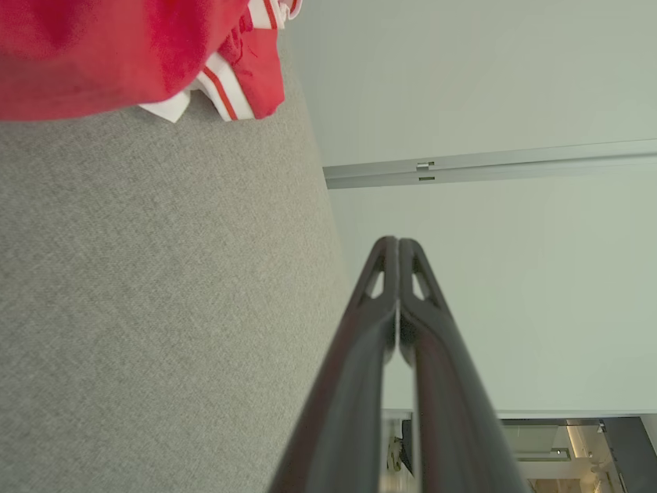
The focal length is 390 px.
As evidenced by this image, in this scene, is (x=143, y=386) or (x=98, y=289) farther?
(x=143, y=386)

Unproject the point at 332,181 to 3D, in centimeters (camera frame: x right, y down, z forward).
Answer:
(0.9, -13.9, 81.1)

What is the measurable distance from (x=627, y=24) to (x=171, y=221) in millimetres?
721

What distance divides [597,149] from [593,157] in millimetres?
17

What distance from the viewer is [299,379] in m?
0.336

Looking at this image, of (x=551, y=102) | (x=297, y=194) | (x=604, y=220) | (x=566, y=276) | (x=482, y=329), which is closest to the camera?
(x=297, y=194)

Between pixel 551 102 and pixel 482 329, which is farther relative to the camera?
pixel 482 329

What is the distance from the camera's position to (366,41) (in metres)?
0.620

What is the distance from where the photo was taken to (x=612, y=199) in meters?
0.719

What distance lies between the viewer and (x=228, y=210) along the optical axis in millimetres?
241

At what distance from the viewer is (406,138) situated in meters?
0.716

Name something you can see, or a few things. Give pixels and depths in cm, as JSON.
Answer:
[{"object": "garment", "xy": [74, 30], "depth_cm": 7.4}]

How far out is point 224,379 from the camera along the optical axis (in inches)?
9.36

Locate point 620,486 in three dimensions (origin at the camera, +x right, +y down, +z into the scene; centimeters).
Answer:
(245.8, 205.2, 293.2)

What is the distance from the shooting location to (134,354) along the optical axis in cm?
17.8

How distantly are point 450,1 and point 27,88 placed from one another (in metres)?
0.641

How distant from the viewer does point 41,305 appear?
141 millimetres

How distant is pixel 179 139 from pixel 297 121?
183mm
